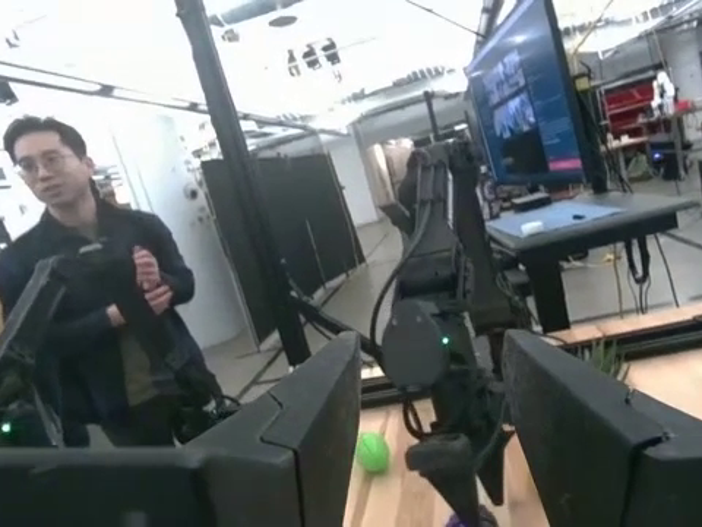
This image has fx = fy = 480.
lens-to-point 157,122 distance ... 4.18 m.
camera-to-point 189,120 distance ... 4.34 m.
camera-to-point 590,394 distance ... 0.07 m.
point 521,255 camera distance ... 1.13 m.
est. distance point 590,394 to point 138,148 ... 4.49 m.
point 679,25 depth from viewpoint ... 4.42 m.
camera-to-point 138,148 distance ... 4.07 m.
